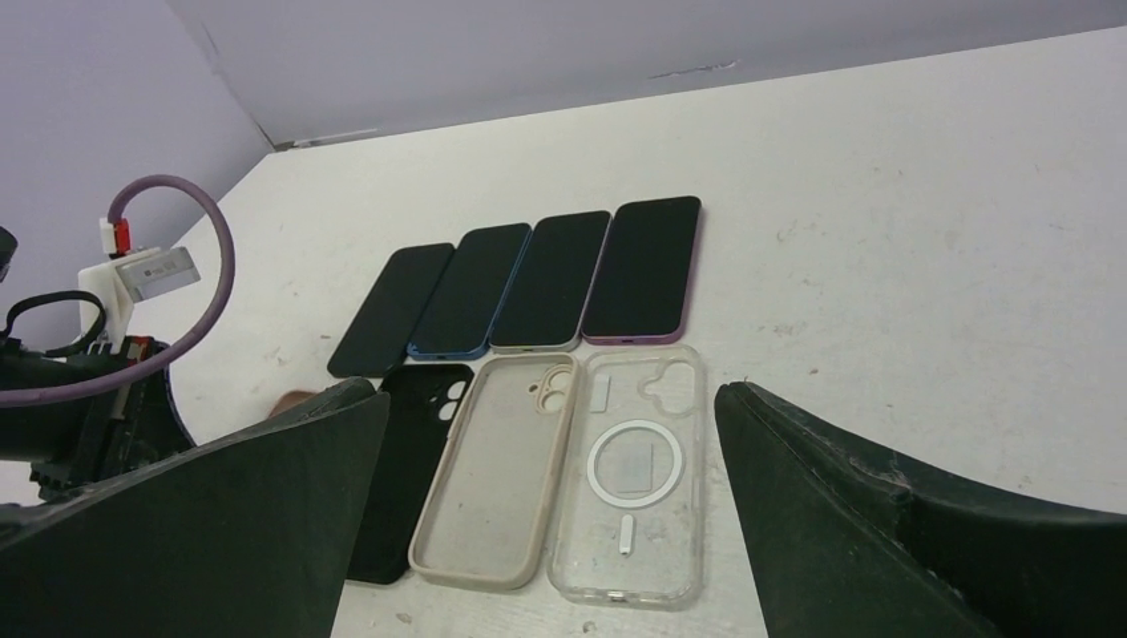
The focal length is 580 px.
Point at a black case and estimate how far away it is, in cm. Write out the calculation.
Pixel: (416, 384)
Endpoints: (358, 580), (432, 365)
Size in pixels = √((432 - 358)² + (580 - 365)²) = 227 px
Real size ≈ 15.2 cm
Depth = focal length · real size / size in pixels = 580 · 15.2 / 227 = 38.8 cm
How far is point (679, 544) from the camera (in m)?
0.287
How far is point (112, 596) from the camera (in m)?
0.060
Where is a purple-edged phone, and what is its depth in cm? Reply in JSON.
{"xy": [639, 291], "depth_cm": 40.8}
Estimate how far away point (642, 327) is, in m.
0.386
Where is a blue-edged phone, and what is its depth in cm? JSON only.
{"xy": [456, 324], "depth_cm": 44.9}
